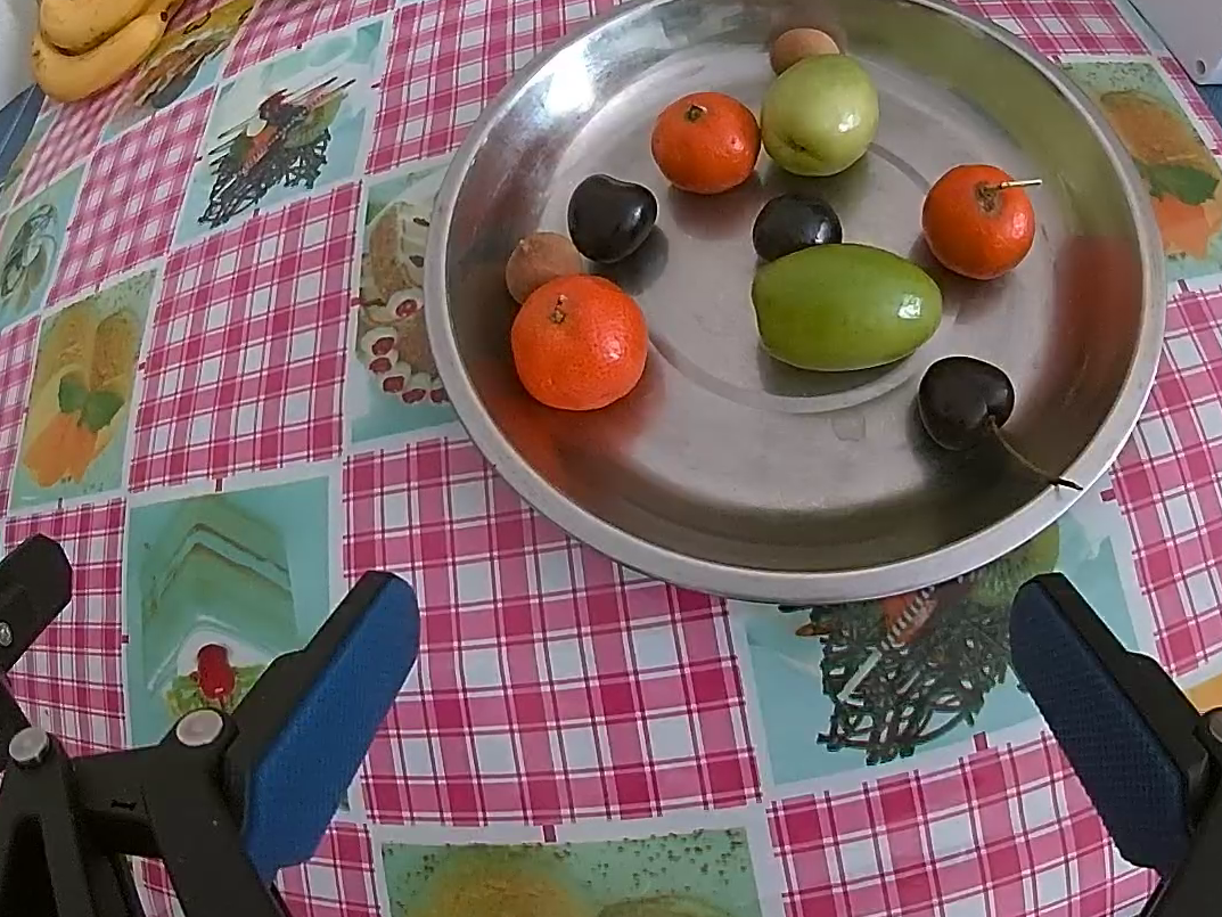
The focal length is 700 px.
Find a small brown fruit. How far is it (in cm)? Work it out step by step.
Pixel: (544, 256)
Endpoints: (506, 279), (573, 245)
Size in pixels = sqrt((573 - 506)^2 + (279 - 245)^2) = 75 px
True size ≈ 2.5 cm
Distance from the camera = focal length * true size / size in pixels = 700 * 2.5 / 75 = 23.3 cm
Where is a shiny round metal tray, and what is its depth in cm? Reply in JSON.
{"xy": [747, 477], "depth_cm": 20.3}
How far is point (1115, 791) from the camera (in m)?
0.07
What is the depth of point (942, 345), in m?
0.21
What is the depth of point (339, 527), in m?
0.21
